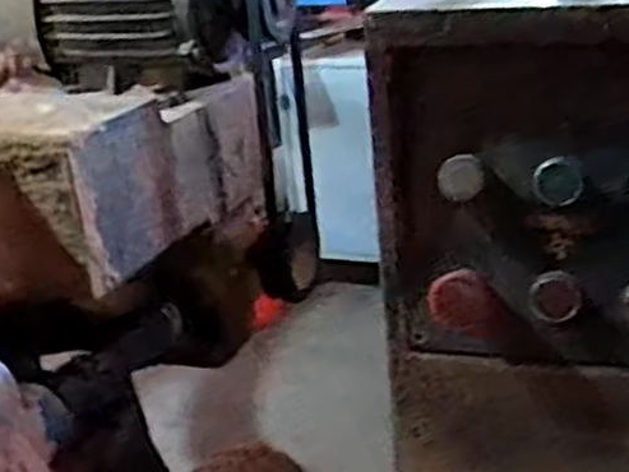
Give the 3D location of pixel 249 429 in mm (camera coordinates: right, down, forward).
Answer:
(-162, 484, 2280)

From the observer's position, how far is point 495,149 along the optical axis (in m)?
0.539

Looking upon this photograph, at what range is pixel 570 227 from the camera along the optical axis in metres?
0.544

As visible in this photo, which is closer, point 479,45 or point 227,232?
point 479,45

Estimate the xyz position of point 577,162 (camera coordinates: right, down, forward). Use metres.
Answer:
(0.153, -0.043, 0.529)

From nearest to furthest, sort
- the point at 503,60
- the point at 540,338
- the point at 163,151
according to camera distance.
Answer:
the point at 503,60
the point at 540,338
the point at 163,151

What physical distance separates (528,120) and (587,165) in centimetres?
4.4

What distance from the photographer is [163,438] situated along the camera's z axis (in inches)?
91.47

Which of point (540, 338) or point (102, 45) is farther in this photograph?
point (102, 45)

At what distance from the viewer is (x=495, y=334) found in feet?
1.865

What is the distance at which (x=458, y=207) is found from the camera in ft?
1.846

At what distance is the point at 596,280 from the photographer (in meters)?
0.544

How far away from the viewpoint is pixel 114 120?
0.742 m

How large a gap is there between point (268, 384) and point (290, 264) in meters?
1.456

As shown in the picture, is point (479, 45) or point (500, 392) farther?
point (500, 392)

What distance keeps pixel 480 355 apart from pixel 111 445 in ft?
1.728

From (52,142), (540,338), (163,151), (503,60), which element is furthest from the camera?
(163,151)

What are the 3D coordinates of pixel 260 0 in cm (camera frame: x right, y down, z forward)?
(-4.9, -21.7, 83.4)

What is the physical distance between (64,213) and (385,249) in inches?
10.76

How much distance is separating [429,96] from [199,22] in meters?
0.391

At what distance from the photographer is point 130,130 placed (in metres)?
0.764

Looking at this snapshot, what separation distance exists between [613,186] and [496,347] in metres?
0.124

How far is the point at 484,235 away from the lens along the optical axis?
1.852ft
